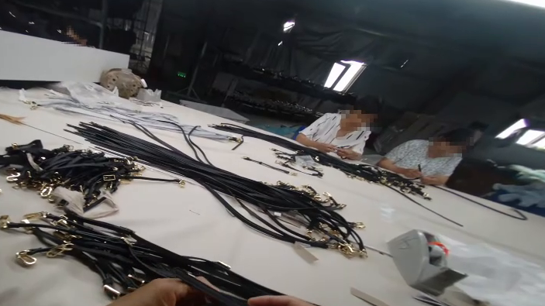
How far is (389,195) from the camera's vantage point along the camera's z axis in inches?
56.66

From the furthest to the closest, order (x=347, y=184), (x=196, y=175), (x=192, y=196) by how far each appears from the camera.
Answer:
(x=347, y=184), (x=196, y=175), (x=192, y=196)

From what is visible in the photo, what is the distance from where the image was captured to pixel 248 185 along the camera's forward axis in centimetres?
78.9

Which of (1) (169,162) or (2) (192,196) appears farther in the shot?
(1) (169,162)

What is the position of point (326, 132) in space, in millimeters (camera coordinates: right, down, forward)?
(375, -182, 2126)

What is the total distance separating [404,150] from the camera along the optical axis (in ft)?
7.616

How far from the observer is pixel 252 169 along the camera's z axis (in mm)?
1036

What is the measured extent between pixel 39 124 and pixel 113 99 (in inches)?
29.65

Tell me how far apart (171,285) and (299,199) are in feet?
2.037

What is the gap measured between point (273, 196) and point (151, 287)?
23.40 inches

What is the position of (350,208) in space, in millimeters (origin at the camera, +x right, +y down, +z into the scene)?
(288, 288, 1035)

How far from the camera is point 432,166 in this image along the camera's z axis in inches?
92.48

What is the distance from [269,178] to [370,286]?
553mm

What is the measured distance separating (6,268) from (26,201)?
20.7 centimetres

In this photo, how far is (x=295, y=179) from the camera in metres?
1.117

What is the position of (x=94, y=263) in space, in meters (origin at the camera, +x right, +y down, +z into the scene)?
(-0.280, 0.237, 0.292)

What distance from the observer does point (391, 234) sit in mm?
938

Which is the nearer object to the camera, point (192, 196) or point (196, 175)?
point (192, 196)

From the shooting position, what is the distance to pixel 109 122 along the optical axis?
3.207 ft

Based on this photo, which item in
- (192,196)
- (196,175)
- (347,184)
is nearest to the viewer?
(192,196)

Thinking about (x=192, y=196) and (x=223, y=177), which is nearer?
(x=192, y=196)

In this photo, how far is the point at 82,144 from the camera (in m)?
0.677

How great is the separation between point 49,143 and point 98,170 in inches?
10.27
